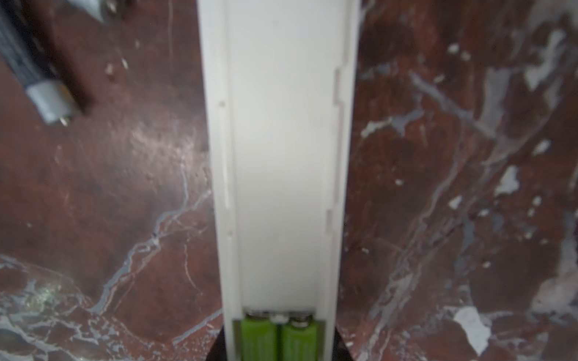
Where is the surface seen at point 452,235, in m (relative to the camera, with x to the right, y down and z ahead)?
(0.057, 0.018, 0.089)

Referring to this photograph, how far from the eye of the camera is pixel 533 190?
0.083 m

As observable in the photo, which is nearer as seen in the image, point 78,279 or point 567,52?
point 567,52

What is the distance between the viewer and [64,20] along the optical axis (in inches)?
2.74

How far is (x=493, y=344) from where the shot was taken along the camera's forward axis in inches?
4.21

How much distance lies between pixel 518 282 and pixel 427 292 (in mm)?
31

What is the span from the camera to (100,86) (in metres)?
0.076

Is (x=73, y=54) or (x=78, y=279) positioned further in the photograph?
(x=78, y=279)

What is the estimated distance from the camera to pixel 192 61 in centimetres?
7.2

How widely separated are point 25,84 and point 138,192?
0.136 ft

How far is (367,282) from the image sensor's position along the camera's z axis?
3.86 inches

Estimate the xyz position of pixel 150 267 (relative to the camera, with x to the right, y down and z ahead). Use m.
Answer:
(-0.059, 0.035, 0.100)

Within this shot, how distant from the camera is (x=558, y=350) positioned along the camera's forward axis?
0.348 feet

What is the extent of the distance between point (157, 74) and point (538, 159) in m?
0.117

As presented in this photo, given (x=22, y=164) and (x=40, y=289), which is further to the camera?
(x=40, y=289)

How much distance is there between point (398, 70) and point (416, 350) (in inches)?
4.31

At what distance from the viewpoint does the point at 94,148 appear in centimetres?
8.3

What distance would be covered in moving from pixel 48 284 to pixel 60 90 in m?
0.090

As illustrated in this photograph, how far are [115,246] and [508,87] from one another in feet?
0.468

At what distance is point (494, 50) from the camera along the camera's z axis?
69mm

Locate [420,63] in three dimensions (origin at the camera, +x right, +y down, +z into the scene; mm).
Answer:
(36, -30, 71)
